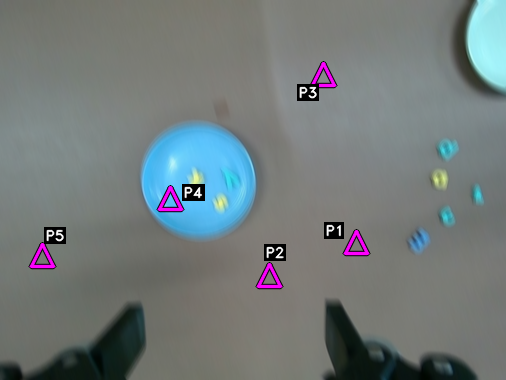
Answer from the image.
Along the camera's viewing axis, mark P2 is 582 mm out.
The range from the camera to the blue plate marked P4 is 551 mm.
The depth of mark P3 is 538 mm.
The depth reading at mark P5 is 569 mm.
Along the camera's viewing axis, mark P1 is 577 mm out.
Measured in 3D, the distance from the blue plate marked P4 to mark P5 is 268 mm.
